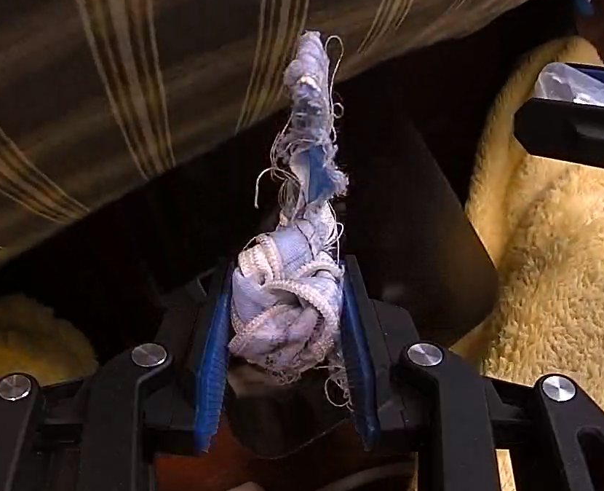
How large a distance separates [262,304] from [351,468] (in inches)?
15.53

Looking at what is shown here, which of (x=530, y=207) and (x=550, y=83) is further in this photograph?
(x=530, y=207)

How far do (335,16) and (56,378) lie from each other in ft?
0.923

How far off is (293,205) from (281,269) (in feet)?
0.062

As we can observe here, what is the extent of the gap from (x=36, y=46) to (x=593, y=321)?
33.0 cm

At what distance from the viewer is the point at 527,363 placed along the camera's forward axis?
0.827 ft

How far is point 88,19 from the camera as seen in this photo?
0.209 feet

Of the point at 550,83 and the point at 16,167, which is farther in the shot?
the point at 550,83

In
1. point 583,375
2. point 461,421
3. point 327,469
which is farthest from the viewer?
point 327,469

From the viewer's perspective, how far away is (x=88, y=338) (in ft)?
1.056

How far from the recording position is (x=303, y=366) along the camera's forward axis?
0.108 m

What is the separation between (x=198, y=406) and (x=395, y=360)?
38 millimetres

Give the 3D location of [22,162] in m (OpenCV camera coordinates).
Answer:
(-0.068, -0.017, 0.093)

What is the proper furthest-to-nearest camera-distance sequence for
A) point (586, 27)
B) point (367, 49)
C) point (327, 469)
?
point (586, 27), point (327, 469), point (367, 49)

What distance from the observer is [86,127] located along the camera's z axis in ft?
0.312

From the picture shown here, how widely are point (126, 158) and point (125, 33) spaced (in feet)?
0.186

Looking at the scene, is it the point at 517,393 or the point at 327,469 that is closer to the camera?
the point at 517,393

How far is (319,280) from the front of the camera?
0.102 metres

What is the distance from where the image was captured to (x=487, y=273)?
28.4cm

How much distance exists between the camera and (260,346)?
0.326 feet

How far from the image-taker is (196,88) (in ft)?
0.346

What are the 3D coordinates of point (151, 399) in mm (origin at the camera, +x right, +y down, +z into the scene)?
(-26, 29, 74)

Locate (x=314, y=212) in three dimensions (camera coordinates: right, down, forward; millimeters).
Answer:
(3, -8, 112)
